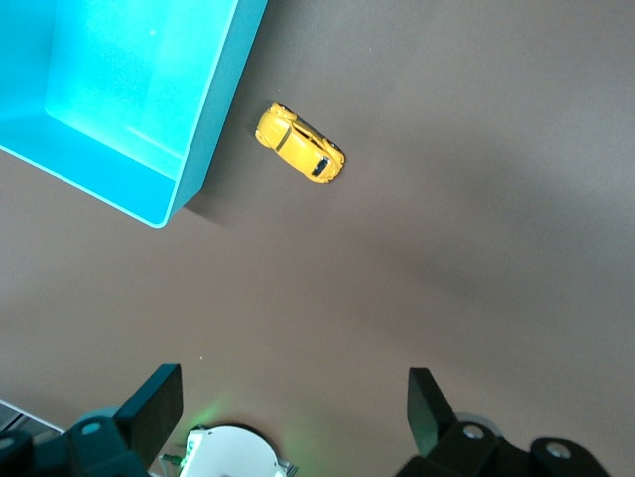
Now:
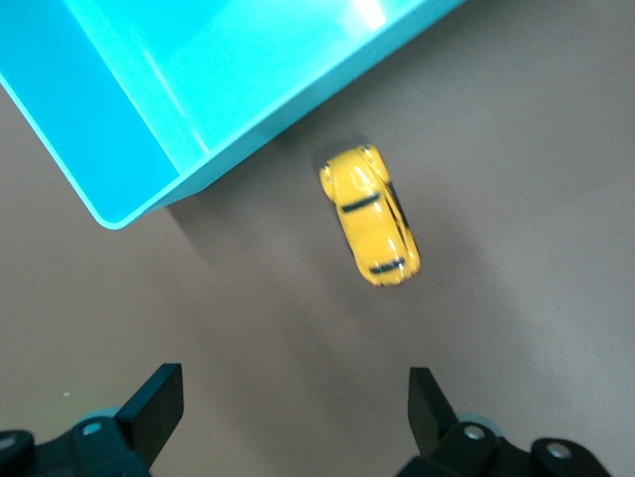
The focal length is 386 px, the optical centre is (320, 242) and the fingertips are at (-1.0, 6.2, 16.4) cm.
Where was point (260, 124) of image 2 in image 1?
[200, 123]
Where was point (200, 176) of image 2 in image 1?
[189, 176]
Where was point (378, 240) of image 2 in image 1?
[304, 154]
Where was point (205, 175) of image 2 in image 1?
[192, 175]
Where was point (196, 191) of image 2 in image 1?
[198, 189]
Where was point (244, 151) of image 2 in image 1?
[206, 149]
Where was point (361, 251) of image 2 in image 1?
[301, 166]
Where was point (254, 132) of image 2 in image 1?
[201, 131]
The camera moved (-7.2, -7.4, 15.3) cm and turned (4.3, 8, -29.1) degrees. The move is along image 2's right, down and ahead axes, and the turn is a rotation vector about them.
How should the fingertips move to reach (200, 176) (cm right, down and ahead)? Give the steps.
In image 1: (189, 176)
Lens distortion: small
Without the rotation = (189, 176) rotated by (-4.3, -8, 29.1) degrees = (175, 131)
Parallax in y = 131 - 176 = -45 px
Pixels from centre = 131 - 242 = -111 px
Depth = (focal length * move down - pixels from centre * move ahead) / parallax = (386 * (-7.4) - (-111) * 15.3) / (-45) = (-2856.4 - (-1698.3)) / (-45) = -1158.1 / (-45) = 25.7 cm
Right of the camera = (x - centre x) * depth / focal length = (200 - 320) * 25.7 / 386 = -8.0 cm
Down from the camera = (y - centre y) * depth / focal length = (176 - 242) * 25.7 / 386 = -4.4 cm
Offset = (right, down, depth) - fingertips = (-8.0, -4.4, 25.7) - (-1.0, 6.2, 16.4) = (-7.0, -10.6, 9.3) cm
If I closed now, would that point be between the fingertips? no
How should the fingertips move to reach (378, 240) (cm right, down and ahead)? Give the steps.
In image 1: (304, 154)
Lens distortion: small
Without the rotation = (304, 154) rotated by (-4.3, -8, 29.1) degrees = (290, 172)
Parallax in x = 290 - 378 = -88 px
Pixels from centre = 290 - 320 = -30 px
Depth = (focal length * move right - pixels from centre * move ahead) / parallax = (386 * (-7.2) - (-30) * 15.3) / (-88) = (-2779.2 - (-459)) / (-88) = -2320.2 / (-88) = 26.4 cm
Right of the camera = (x - centre x) * depth / focal length = (378 - 320) * 26.4 / 386 = 4.0 cm
Down from the camera = (y - centre y) * depth / focal length = (240 - 242) * 26.4 / 386 = -0.1 cm
Offset = (right, down, depth) - fingertips = (4.0, -0.1, 26.4) - (-1.0, 6.2, 16.4) = (5.0, -6.3, 10.0) cm
If I closed now, would that point be between the fingertips? no
